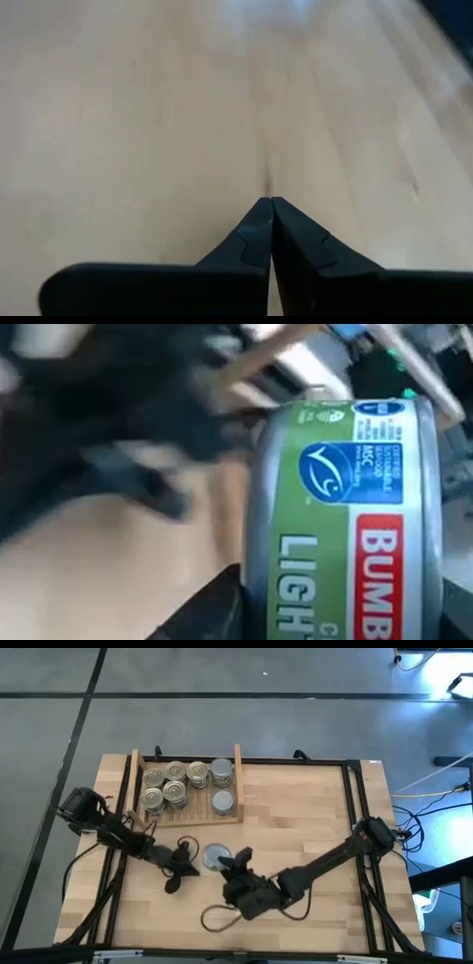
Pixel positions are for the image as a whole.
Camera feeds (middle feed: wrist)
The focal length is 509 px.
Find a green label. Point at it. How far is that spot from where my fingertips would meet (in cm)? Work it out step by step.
Where the fingertips would meet: pixel (316, 593), depth ≈ 10.9 cm
Green label: pixel (307, 561), depth ≈ 8.5 cm
Forward = object depth - fingertip depth = 8.5 - 10.9 = -2.4 cm
Right of the fingertips ≈ -0.4 cm
Down from the fingertips ≈ -0.9 cm
Total distance = √(forward² + right² + down²) = √((-2.4)² + (-0.4)² + (-0.9)²) = 2.6 cm
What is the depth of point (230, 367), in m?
0.420
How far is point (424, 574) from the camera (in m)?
0.081
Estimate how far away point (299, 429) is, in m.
0.096
